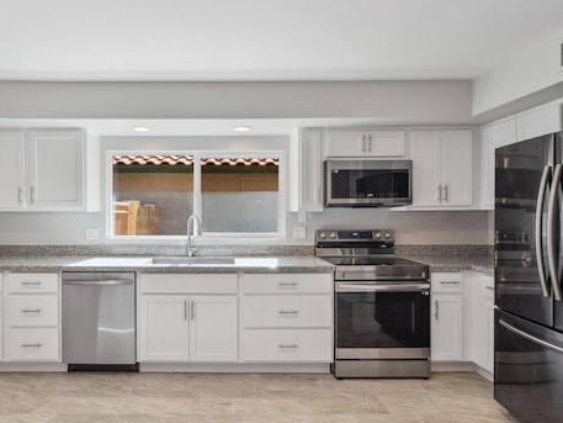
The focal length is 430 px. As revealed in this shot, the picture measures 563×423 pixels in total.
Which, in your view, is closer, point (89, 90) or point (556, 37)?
point (556, 37)

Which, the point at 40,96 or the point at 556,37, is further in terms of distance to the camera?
the point at 40,96

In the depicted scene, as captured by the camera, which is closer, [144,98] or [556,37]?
[556,37]

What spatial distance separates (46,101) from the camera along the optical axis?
3.22 m

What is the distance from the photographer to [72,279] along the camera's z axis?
3.26 meters

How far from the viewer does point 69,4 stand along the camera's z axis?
6.83ft

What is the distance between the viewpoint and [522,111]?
3.28 m

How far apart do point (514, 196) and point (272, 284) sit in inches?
68.4

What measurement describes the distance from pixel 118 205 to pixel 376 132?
2446 mm

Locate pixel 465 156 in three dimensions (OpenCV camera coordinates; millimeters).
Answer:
(1544, -468, 3772)

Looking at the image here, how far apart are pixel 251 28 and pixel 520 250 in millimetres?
1936

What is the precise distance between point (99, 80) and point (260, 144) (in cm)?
151

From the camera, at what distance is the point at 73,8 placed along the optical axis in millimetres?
2118

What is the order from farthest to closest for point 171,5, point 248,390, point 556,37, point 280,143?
point 280,143, point 248,390, point 556,37, point 171,5

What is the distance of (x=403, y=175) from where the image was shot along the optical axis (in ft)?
12.1

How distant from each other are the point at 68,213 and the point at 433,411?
3374 millimetres

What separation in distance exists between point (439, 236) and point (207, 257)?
216 cm

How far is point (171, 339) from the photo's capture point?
3.31 meters

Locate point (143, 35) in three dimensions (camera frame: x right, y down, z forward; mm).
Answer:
(-797, -1014, 2451)

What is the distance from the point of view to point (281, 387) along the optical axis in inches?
124

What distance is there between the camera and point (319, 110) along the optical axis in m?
3.38

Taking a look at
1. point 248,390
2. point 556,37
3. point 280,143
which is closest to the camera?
point 556,37

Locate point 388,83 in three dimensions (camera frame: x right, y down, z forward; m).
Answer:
(0.82, -0.99, 3.40)
